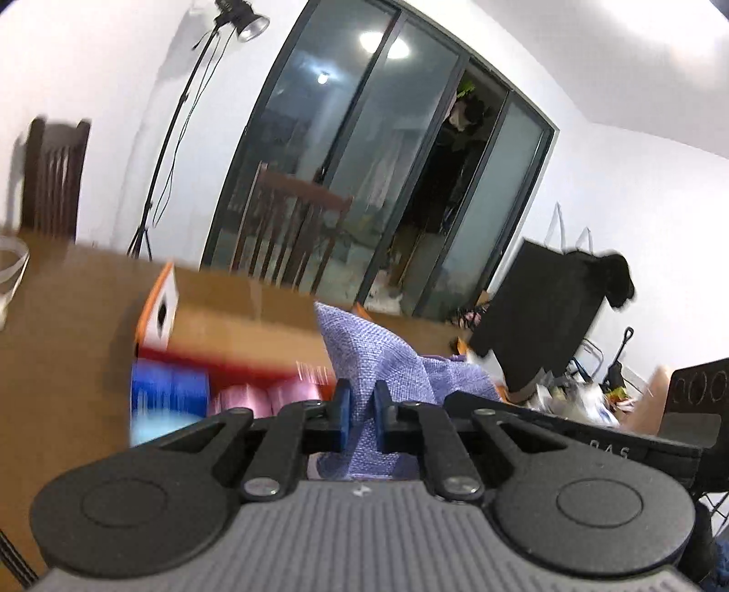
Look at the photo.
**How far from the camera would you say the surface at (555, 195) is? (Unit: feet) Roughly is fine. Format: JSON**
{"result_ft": 9}

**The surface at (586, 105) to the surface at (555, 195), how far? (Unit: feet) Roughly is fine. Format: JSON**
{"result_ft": 3}

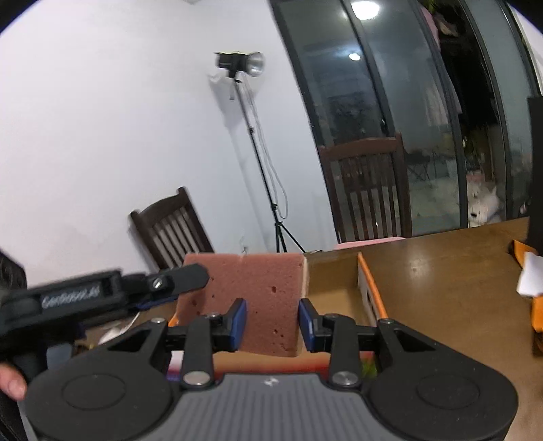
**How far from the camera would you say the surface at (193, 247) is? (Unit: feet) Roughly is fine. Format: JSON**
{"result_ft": 4}

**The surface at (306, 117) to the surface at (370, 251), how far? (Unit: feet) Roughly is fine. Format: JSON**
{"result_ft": 5}

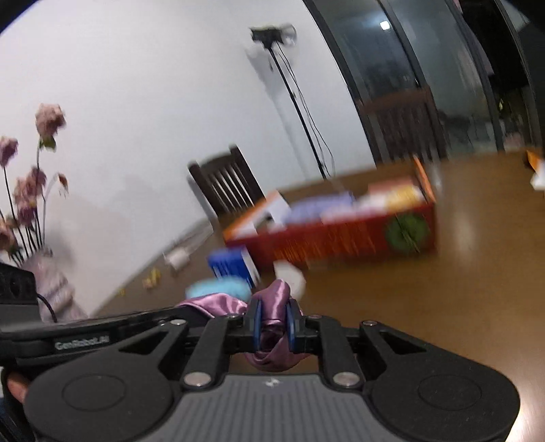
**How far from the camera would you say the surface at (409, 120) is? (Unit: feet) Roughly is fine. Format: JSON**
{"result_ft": 4}

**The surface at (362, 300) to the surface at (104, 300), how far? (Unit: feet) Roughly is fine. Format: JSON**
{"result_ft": 2}

